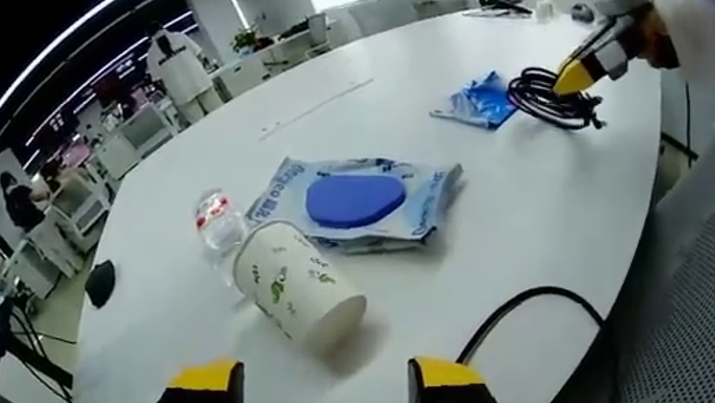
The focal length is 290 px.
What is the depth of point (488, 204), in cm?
23.7
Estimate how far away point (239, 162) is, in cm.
49.7
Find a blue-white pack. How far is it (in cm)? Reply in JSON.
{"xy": [432, 187], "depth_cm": 25.5}
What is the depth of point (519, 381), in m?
0.133
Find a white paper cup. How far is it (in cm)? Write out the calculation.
Pixel: (281, 272)
Opposite edges: (268, 315), (325, 258)
Apparent span = sqrt((325 - 268)^2 + (315 - 258)^2) = 81 px
True span ≈ 5.3 cm
Depth = focal length * true span / apparent span = 290 * 5.3 / 81 = 19.0 cm
